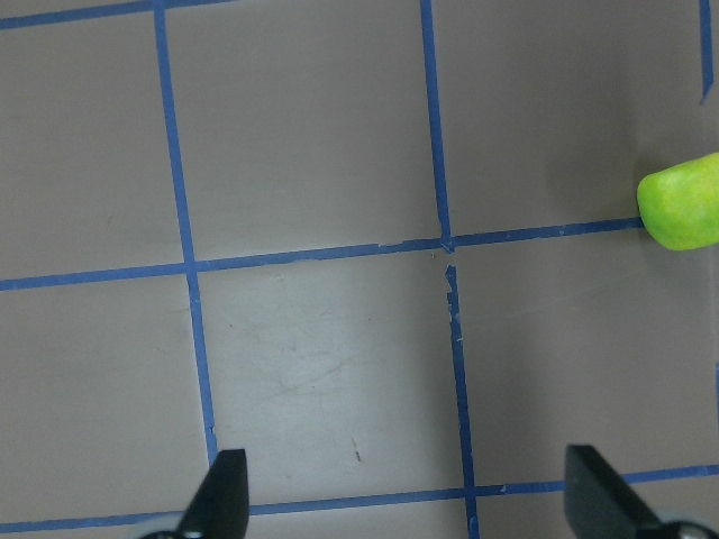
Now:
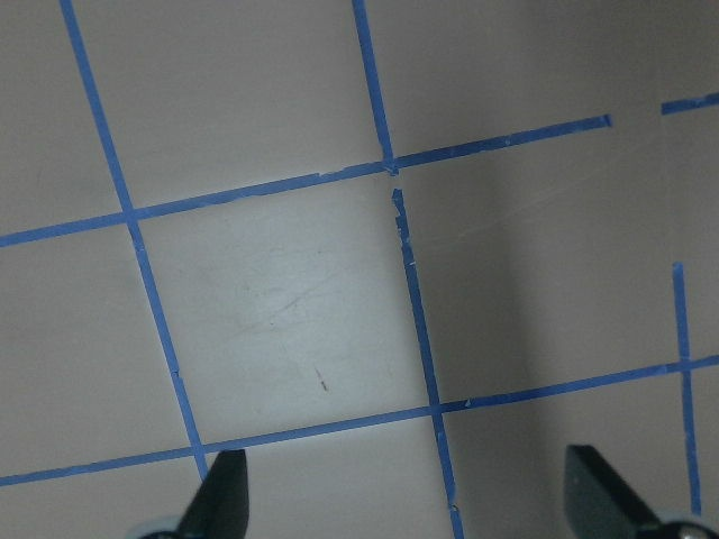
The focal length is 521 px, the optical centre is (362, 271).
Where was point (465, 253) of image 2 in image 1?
[512, 334]
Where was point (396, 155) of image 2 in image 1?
[453, 234]
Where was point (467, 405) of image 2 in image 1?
[503, 491]
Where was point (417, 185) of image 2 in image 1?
[471, 264]
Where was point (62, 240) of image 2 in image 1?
[120, 284]
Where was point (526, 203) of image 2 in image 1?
[574, 292]
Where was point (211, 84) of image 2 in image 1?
[287, 153]
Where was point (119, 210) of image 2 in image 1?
[181, 261]
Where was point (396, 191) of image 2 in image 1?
[450, 268]
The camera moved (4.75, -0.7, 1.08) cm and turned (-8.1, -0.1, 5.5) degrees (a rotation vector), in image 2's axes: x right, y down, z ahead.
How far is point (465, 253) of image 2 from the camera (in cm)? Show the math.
Same point in image 1: (512, 334)
Lens distortion: small
Without the rotation = (512, 334) rotated by (8.1, 0.1, -5.5) degrees = (514, 246)
Shift in x = 514 − 465 = 49 px
Pixels from centre = 514 − 362 = 152 px
Depth = (focal length × move right − pixels from centre × move ahead) / shift = (521 × 4.75 − 152 × 1.08) / 49 = (2474.75 − 164.16) / 49 = 2310.59 / 49 = 47.2 cm
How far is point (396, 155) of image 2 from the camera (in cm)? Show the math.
Same point in image 1: (453, 234)
Lens distortion: small
Without the rotation = (453, 234) rotated by (8.1, 0.1, -5.5) degrees = (448, 150)
Shift in x = 448 − 396 = 52 px
Pixels from centre = 448 − 362 = 86 px
Depth = (focal length × move right − pixels from centre × move ahead) / shift = (521 × 4.75 − 86 × 1.08) / 52 = (2474.75 − 92.88) / 52 = 2381.87 / 52 = 45.8 cm
